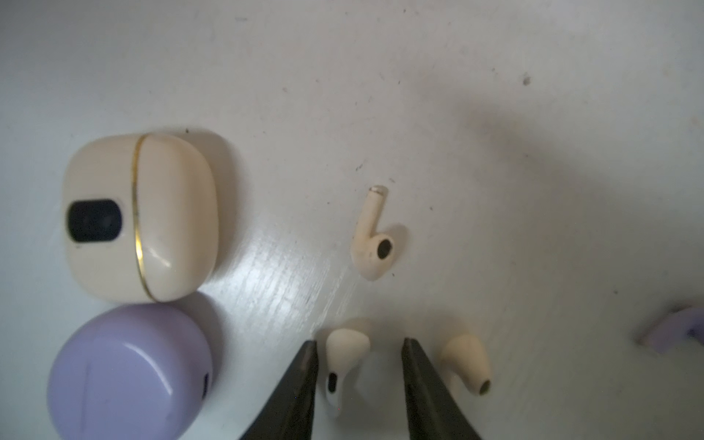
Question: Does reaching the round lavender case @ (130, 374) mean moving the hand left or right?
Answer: left

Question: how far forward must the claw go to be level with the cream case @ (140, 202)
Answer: 8 mm

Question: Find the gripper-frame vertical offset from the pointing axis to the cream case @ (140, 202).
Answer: up 56 mm

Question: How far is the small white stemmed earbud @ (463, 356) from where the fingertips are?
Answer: 39 mm

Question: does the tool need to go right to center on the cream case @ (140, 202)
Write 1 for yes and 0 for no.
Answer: 0

